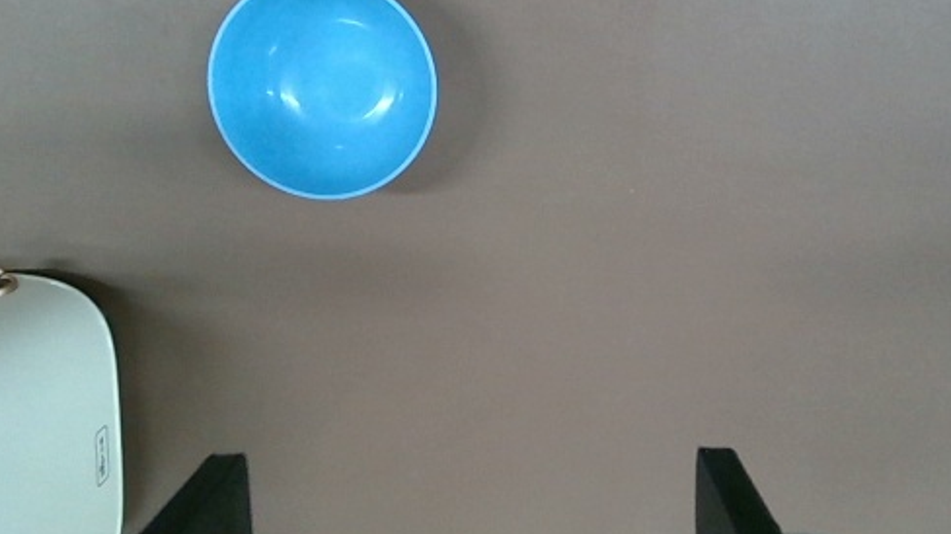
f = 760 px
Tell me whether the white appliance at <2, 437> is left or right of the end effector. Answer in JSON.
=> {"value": "left"}
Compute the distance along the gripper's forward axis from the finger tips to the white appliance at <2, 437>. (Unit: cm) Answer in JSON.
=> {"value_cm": 24.1}
